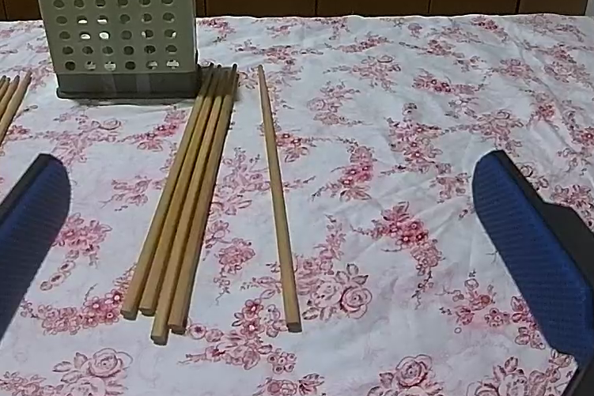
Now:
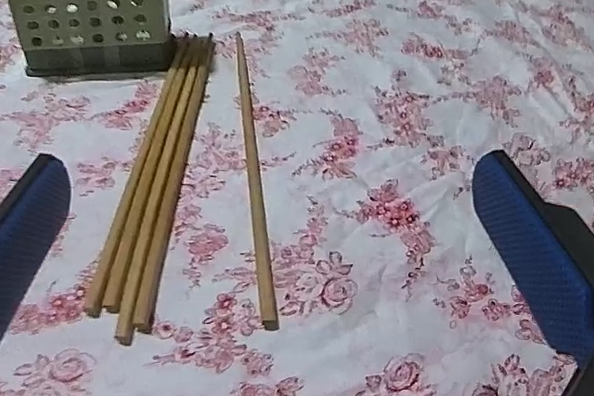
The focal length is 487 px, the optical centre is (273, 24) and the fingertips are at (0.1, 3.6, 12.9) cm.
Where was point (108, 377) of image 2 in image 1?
[143, 373]
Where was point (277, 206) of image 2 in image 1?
[298, 223]
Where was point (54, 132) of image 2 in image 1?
[88, 151]
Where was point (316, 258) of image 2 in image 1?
[335, 269]
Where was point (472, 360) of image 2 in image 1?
[475, 362]
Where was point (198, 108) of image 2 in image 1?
[224, 134]
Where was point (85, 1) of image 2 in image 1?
[120, 30]
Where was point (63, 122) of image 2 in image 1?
[96, 143]
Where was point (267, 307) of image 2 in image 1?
[291, 312]
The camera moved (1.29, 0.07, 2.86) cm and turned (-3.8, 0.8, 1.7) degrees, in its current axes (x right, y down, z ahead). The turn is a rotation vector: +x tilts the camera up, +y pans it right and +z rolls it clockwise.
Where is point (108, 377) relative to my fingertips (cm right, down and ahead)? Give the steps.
Same point in image 1: (143, 373)
Lens distortion: too large to triangulate
Estimated depth ≈ 16.0 cm
Right of the camera ≈ -7.1 cm
Down from the camera ≈ 15.3 cm
Offset = (right, down, depth) - fingertips = (-7.1, 15.3, 16.0) - (0.1, 3.6, 12.9) = (-7.2, 11.7, 3.1) cm
Between the fingers? no
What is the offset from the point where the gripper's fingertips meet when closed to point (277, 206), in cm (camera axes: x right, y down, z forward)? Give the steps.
Same point in image 1: (298, 223)
Lens distortion: too large to triangulate
Estimated depth ≈ 25.6 cm
Right of the camera ≈ 0.2 cm
Down from the camera ≈ 10.1 cm
Offset = (right, down, depth) - fingertips = (0.2, 10.1, 25.6) - (0.1, 3.6, 12.9) = (0.1, 6.5, 12.7) cm
Between the fingers? no
